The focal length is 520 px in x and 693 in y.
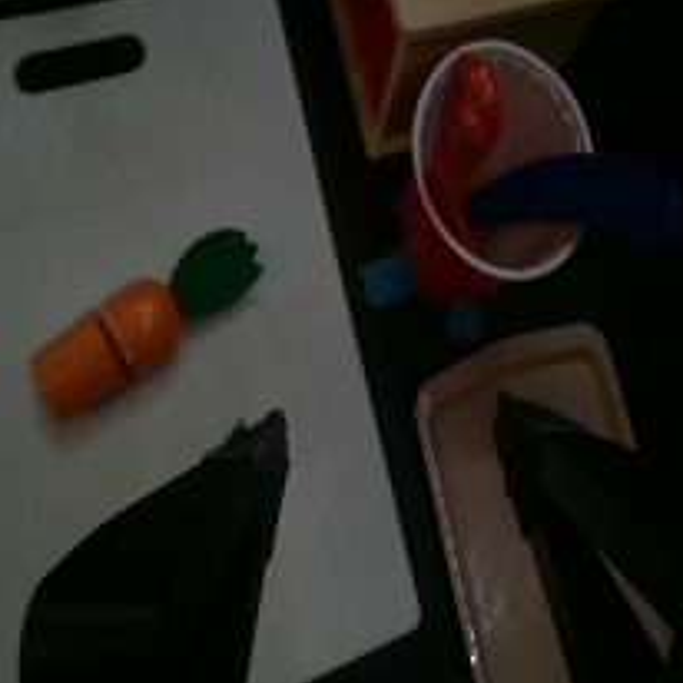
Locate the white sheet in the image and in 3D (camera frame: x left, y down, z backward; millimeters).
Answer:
(140, 174), at (128, -80, -340)

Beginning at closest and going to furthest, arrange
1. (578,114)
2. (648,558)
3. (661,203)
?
1. (648,558)
2. (661,203)
3. (578,114)

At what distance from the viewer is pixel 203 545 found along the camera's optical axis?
87 mm

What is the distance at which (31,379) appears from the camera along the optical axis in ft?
1.004

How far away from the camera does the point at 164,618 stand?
0.073 metres

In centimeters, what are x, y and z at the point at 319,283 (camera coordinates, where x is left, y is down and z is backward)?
(1.4, -2.8, -34.4)

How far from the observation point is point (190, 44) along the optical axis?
0.364 metres

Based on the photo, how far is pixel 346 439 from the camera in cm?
32.6

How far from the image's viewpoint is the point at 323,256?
1.141ft

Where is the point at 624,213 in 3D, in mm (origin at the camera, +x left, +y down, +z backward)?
(-129, -43, -231)

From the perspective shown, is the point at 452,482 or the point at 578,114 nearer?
the point at 578,114

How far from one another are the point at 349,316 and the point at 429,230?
0.301 ft

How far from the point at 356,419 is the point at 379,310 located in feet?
0.194

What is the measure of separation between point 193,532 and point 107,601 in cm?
1.6

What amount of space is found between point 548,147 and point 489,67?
50 millimetres

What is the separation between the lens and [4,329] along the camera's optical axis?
31.0cm

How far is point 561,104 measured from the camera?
0.280 m

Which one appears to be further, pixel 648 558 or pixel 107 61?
pixel 107 61
